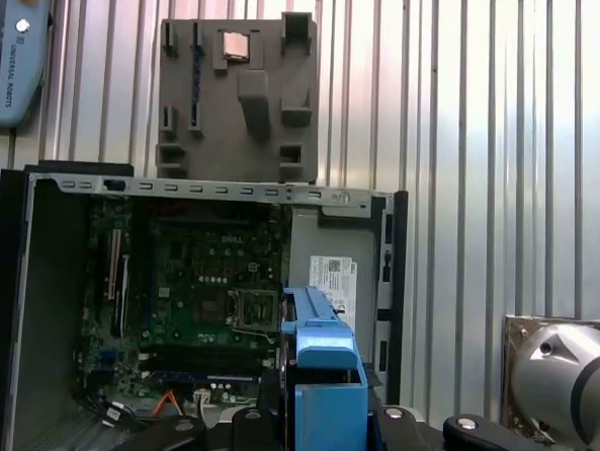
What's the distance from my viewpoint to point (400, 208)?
About 359 mm.
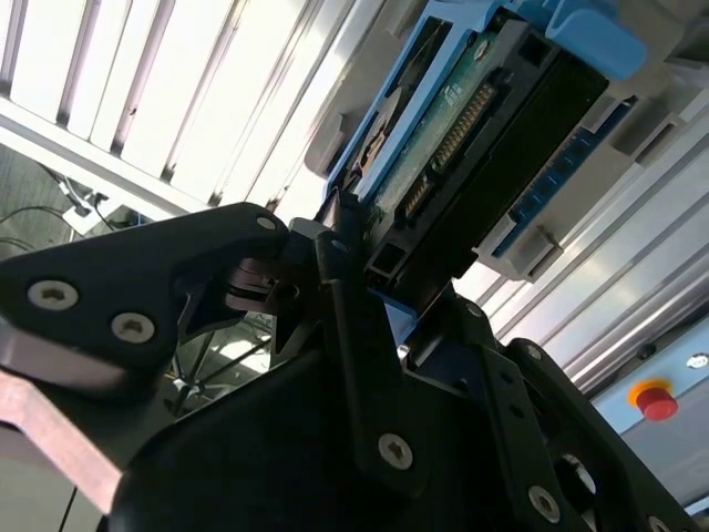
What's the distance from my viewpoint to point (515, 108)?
About 98 mm.
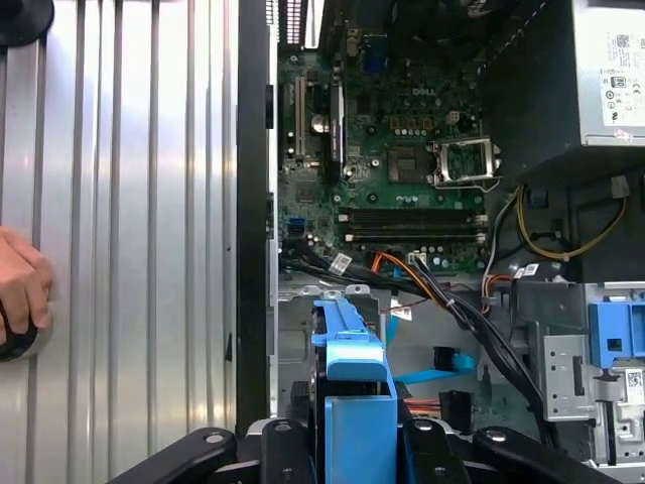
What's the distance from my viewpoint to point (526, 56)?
About 371 mm.
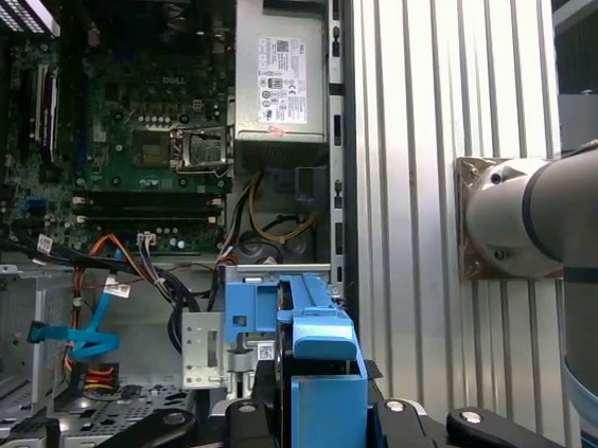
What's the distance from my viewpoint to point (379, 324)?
About 527 mm.
